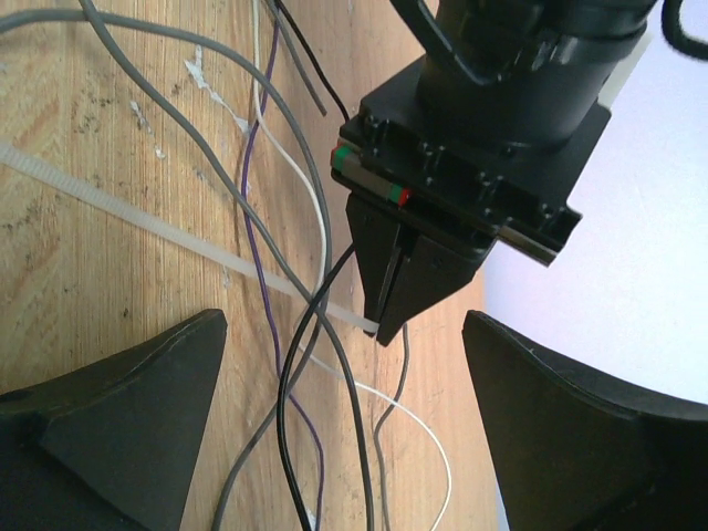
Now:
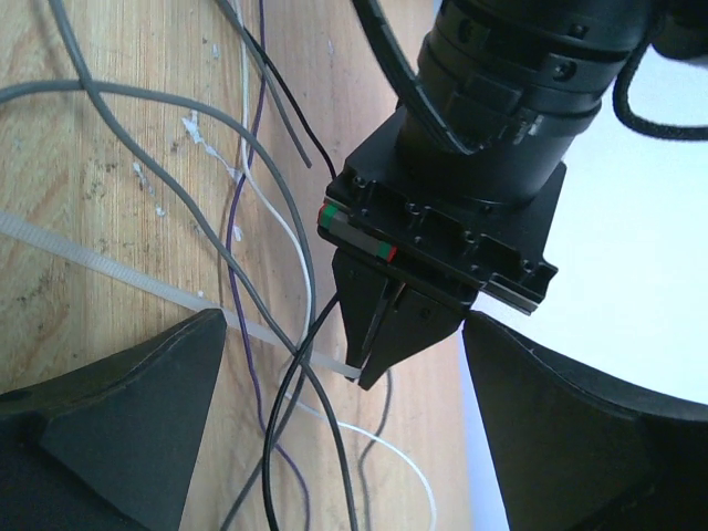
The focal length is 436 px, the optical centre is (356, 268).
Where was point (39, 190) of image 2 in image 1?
[26, 118]
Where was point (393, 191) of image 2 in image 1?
[401, 131]
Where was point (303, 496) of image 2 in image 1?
[318, 458]
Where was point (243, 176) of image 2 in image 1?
[256, 124]
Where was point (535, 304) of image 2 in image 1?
[554, 254]
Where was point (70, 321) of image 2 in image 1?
[61, 254]
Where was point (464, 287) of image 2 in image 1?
[478, 234]
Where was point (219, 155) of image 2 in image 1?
[225, 103]
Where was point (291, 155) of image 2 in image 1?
[305, 111]
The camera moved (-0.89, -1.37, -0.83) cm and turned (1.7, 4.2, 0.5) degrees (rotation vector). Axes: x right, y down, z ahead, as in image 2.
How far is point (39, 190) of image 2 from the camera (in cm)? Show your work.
In image 1: (26, 118)
Lens distortion: small
Without the rotation = (26, 118) rotated by (-1.7, -4.2, -0.5) degrees = (-25, 127)
Shift in x = -25 - 39 = -64 px
Pixels from centre = -25 - 356 = -381 px
Depth = (focal length · move right - pixels from centre · move ahead) / shift = (436 · (-0.89) - (-381) · (-0.83)) / (-64) = (-388.04 - 316.23) / (-64) = -704.27 / (-64) = 11.0 cm
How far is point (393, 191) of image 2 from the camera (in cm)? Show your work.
In image 1: (401, 131)
Lens distortion: small
Without the rotation = (401, 131) rotated by (-1.7, -4.2, -0.5) degrees = (368, 145)
Shift in y = 145 - 191 = -46 px
Pixels from centre = 145 - 268 = -123 px
Depth = (focal length · move down - pixels from centre · move ahead) / shift = (436 · (-1.37) - (-123) · (-0.83)) / (-46) = (-597.32 - 102.09) / (-46) = -699.41 / (-46) = 15.2 cm
